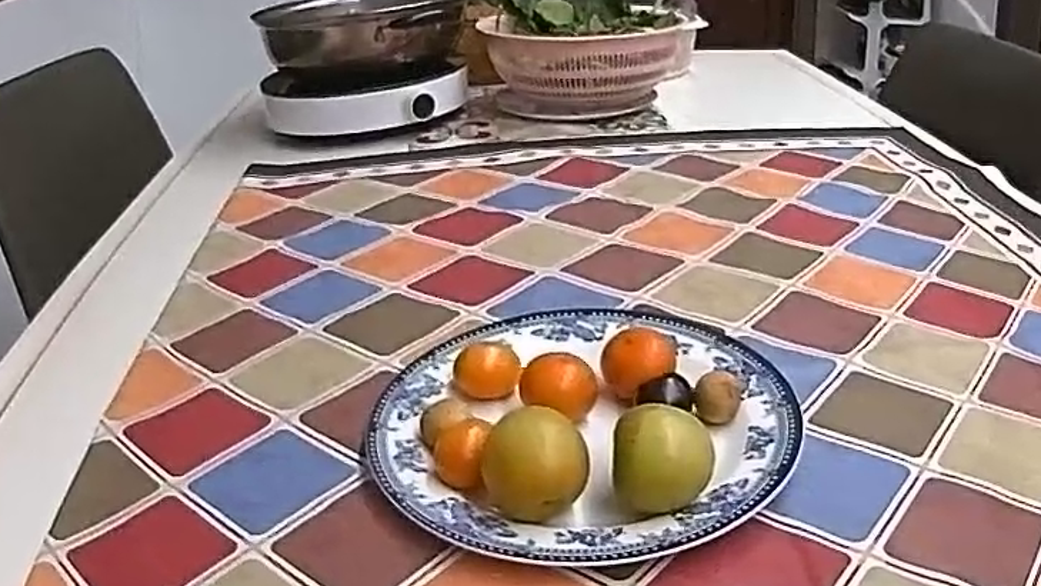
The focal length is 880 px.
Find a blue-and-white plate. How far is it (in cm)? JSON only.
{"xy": [757, 446], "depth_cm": 42.3}
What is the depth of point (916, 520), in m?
0.39
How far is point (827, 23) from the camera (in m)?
2.38
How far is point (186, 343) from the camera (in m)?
0.55
